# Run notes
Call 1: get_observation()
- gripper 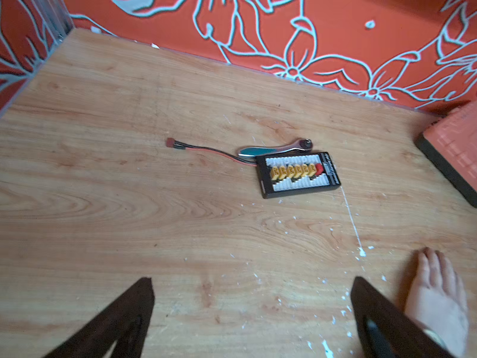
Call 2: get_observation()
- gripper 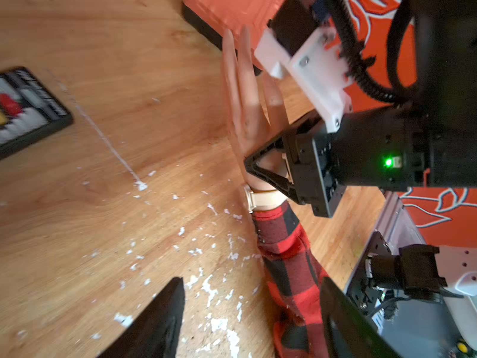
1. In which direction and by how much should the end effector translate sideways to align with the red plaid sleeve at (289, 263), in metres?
Best guess: 0.050 meters to the right.
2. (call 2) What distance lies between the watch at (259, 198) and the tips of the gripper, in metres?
0.156 meters, roughly.
